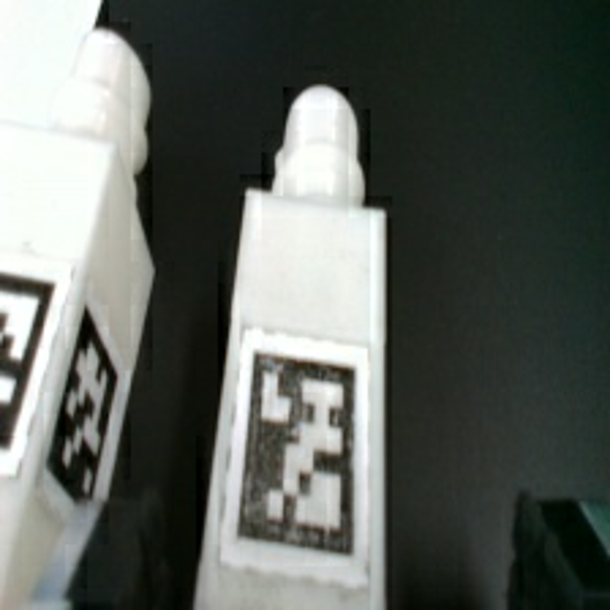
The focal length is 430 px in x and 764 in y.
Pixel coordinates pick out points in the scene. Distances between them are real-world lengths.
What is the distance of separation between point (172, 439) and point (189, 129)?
5.9cm

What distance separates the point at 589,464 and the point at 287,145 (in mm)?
88

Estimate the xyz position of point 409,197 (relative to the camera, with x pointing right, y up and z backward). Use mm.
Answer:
(31, 18, -132)

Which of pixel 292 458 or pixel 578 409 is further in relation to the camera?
pixel 578 409

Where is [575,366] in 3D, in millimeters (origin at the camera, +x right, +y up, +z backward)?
(72, -10, -116)

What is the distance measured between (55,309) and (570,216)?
13.8cm

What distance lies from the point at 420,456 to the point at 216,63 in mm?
98

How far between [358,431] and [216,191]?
7.3cm

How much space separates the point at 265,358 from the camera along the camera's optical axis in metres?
0.080

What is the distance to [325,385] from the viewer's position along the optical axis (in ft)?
0.257

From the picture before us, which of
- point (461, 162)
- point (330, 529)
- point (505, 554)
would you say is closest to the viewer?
point (330, 529)

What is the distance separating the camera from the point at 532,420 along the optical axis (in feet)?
0.364

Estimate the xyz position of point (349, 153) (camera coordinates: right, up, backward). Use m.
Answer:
(0.010, 0.021, -0.108)

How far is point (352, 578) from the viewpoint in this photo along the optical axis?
68 mm

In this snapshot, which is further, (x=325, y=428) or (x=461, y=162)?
(x=461, y=162)

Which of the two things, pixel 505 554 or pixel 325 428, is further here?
pixel 505 554

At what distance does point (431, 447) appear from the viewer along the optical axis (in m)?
0.108

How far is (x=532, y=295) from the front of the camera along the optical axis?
0.122 m

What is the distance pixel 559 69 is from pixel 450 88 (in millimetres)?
40

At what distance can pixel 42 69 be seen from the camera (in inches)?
5.69

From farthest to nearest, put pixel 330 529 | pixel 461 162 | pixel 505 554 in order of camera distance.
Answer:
pixel 461 162, pixel 505 554, pixel 330 529

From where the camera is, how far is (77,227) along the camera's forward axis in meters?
0.091

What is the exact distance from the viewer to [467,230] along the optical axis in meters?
0.129
